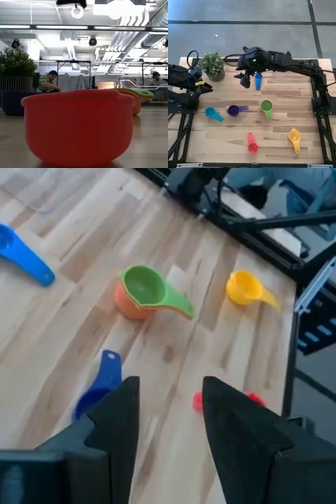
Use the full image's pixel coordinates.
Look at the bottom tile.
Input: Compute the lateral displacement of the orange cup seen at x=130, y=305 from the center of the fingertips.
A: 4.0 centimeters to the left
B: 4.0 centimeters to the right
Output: A
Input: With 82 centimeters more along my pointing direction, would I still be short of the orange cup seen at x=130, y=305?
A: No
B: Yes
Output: A
